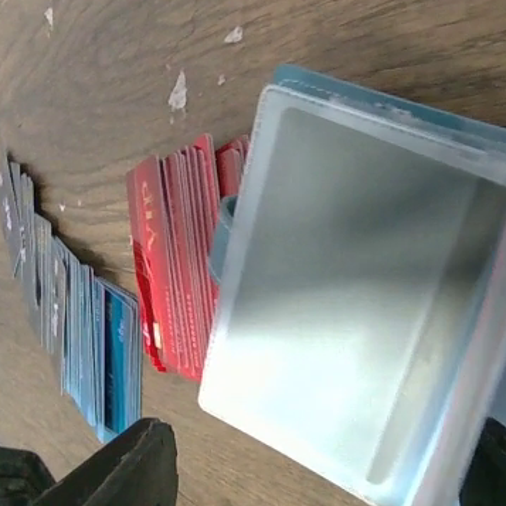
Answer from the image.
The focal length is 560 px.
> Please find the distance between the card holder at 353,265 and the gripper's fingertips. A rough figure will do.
0.05 m, roughly.
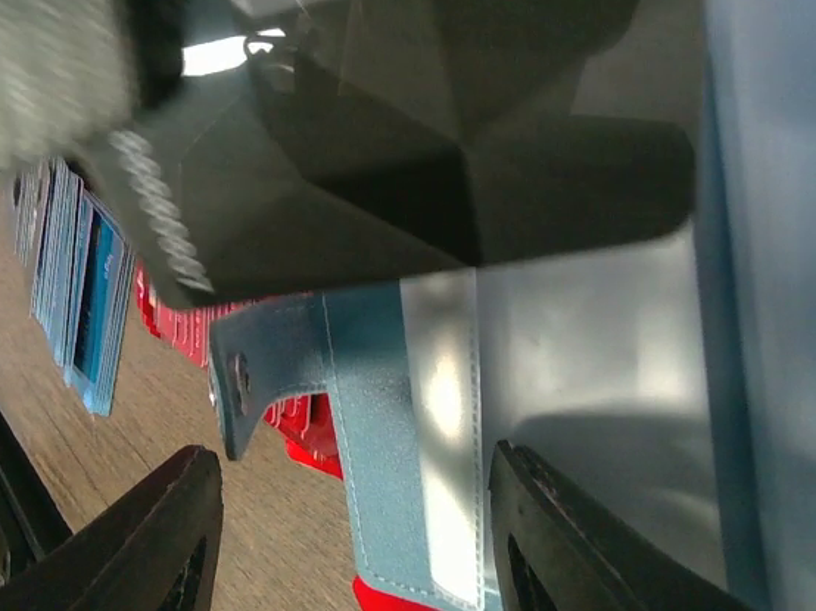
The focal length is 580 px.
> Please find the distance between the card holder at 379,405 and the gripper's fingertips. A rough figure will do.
0.02 m, roughly.
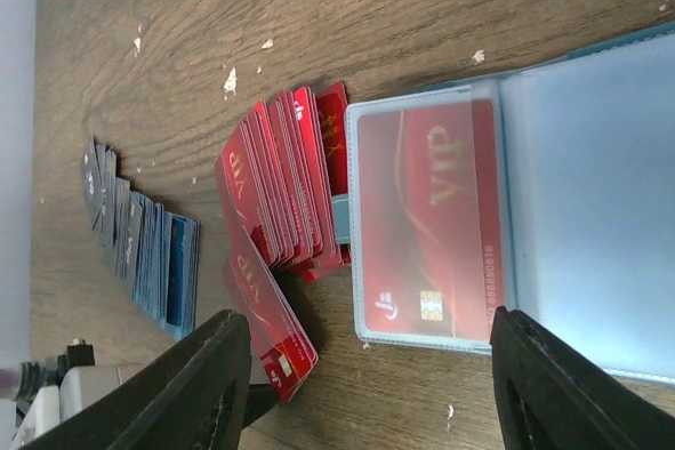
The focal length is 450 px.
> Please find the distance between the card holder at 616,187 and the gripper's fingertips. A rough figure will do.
0.09 m, roughly.
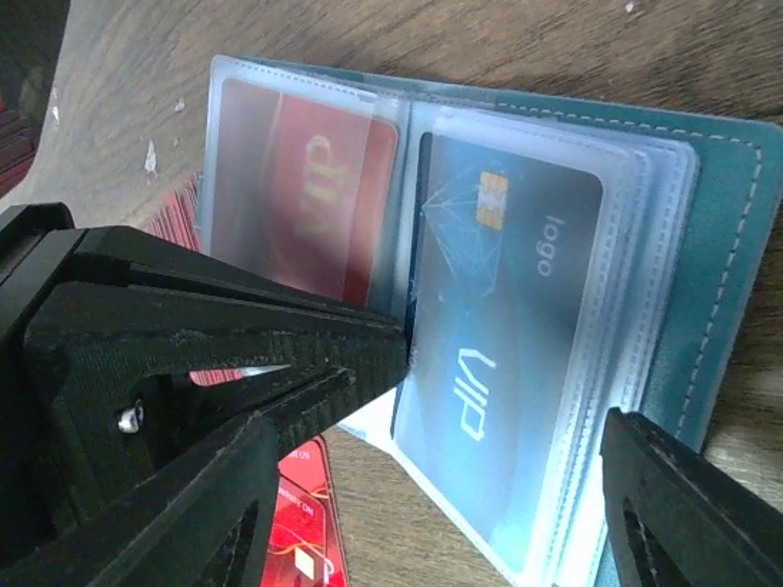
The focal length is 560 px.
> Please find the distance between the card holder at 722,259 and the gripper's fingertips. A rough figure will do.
0.06 m, roughly.
